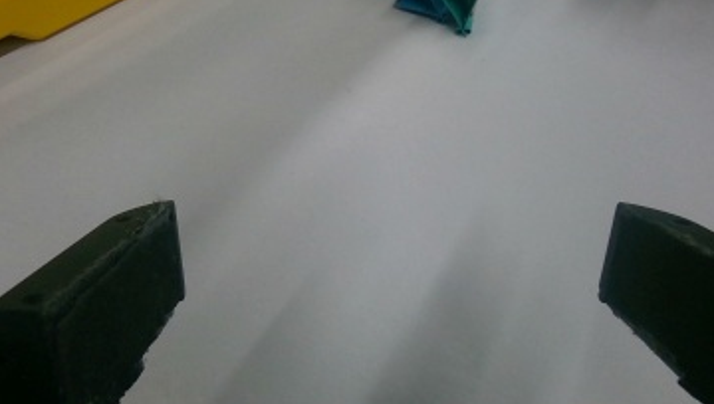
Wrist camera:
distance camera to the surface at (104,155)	6.1 in.
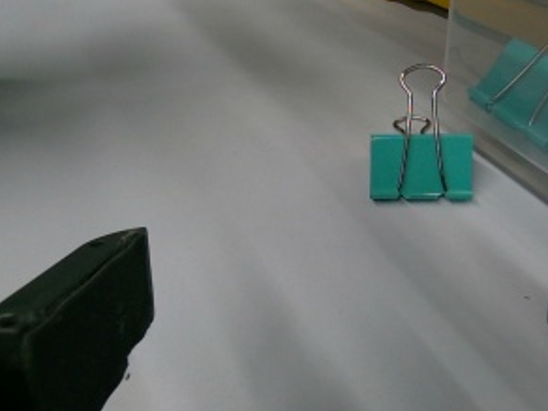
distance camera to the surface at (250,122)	8.8 in.
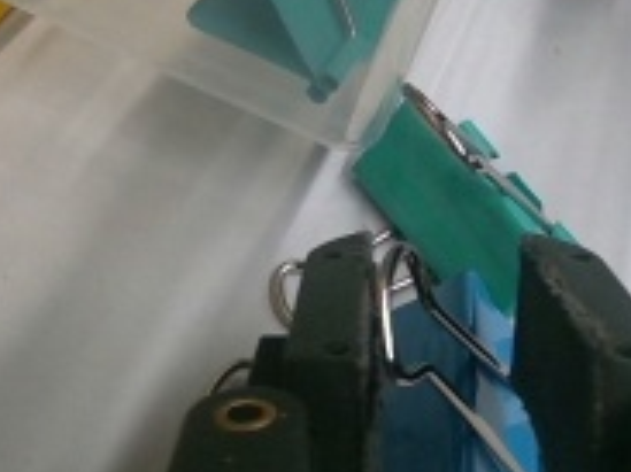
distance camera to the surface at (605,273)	3.3 in.
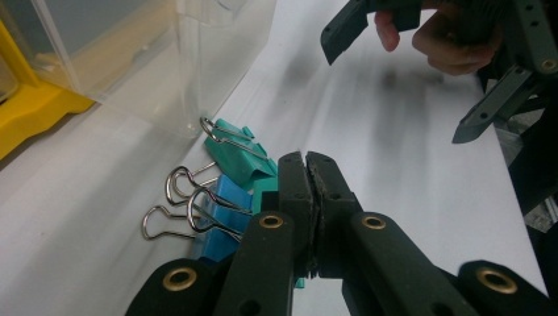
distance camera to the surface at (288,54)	10.0 in.
